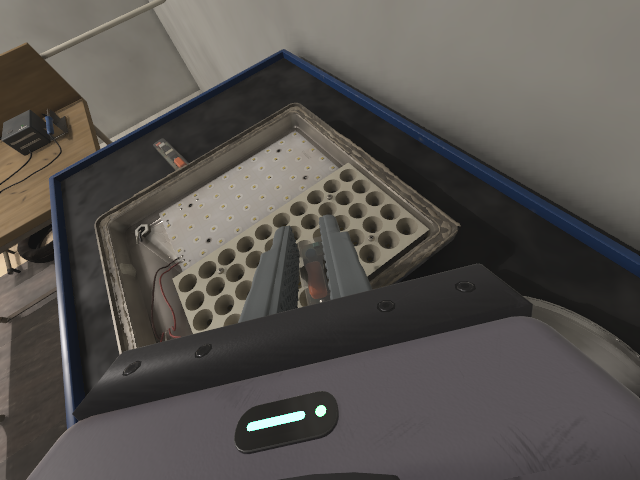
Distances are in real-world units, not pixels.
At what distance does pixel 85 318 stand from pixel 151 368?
30.5 cm

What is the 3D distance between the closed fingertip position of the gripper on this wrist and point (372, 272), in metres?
0.069

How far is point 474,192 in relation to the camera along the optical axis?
27.2cm

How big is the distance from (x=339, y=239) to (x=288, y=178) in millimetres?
190

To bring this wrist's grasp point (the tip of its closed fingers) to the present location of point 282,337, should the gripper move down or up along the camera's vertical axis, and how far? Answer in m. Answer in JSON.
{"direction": "down", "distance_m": 0.028}

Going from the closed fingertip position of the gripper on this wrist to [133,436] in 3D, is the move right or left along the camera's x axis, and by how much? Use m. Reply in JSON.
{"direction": "left", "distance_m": 0.029}

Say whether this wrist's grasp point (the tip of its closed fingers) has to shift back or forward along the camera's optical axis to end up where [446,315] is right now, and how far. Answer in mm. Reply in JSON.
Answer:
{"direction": "back", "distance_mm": 126}

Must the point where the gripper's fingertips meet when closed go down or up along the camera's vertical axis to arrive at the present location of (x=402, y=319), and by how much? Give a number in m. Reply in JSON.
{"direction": "down", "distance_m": 0.022}

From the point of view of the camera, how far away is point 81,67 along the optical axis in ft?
5.476

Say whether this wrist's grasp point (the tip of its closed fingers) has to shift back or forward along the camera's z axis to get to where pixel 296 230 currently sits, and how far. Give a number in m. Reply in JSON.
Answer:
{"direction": "forward", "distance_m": 0.075}

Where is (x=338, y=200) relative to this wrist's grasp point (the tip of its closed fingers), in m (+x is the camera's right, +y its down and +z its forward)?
(0.027, -0.038, 0.084)

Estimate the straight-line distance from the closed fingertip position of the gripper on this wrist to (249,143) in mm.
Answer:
213

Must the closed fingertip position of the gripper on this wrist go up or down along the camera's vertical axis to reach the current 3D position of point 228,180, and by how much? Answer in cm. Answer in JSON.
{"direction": "up", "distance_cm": 7.2}

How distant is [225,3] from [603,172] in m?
0.836

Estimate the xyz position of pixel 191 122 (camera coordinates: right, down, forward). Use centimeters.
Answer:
(-21.8, -19.9, 43.9)

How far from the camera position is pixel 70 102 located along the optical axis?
1.063m

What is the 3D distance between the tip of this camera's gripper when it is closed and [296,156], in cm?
17.2

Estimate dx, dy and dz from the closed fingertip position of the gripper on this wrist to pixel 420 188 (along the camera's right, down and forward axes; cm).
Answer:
(11.9, -5.4, 10.1)

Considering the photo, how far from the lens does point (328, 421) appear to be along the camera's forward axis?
0.144 feet

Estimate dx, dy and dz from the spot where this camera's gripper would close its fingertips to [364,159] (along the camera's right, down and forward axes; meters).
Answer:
(0.056, -0.084, 0.092)
